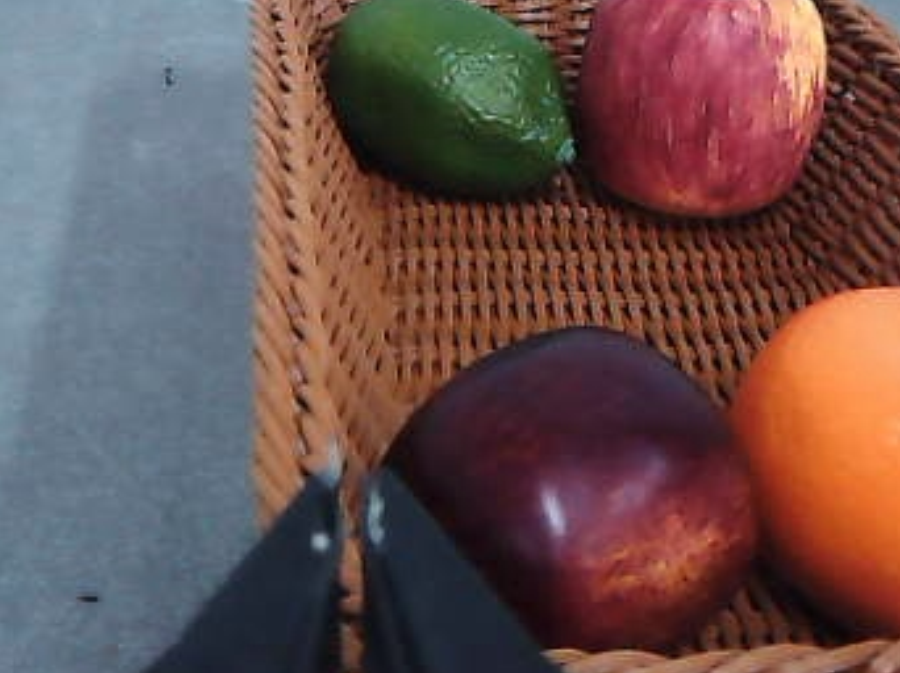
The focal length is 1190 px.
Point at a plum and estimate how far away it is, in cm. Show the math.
Pixel: (580, 485)
Opposite edges: (486, 359), (707, 616)
Apparent size = √((707 − 486)² + (616 − 359)²) = 339 px
Actual size ≈ 5.7 cm
Distance from the camera = focal length × actual size / apparent size = 1190 × 5.7 / 339 = 20.0 cm
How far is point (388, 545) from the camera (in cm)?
10.6
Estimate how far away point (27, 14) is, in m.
0.506
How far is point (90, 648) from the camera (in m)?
0.247
